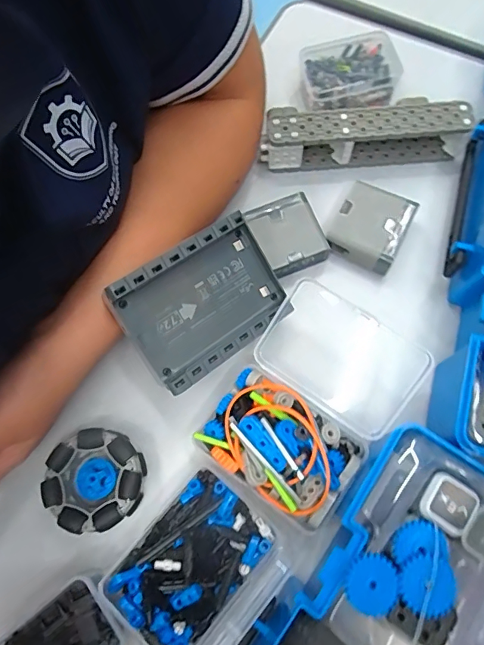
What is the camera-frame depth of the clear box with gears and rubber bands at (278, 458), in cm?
28.7
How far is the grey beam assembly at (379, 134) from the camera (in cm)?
35.3
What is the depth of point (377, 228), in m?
0.323
